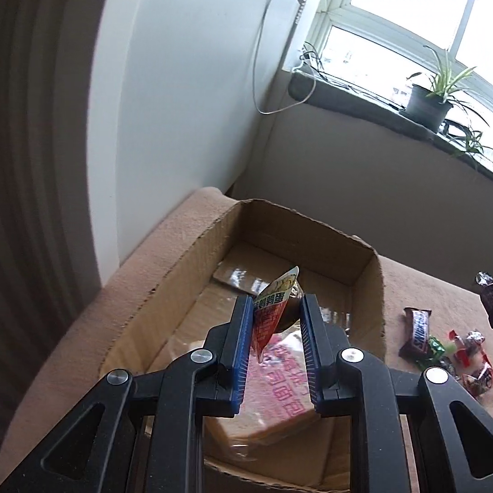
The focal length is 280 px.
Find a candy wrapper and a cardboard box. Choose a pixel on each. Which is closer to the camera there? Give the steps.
Candy wrapper: pixel (277, 302), depth ≈ 11.5 cm
Cardboard box: pixel (257, 239), depth ≈ 33.9 cm
Compare the depths: 11.5 < 33.9
Closer: candy wrapper
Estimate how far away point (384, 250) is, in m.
0.899
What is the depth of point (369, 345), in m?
0.218
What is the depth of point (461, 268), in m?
0.886
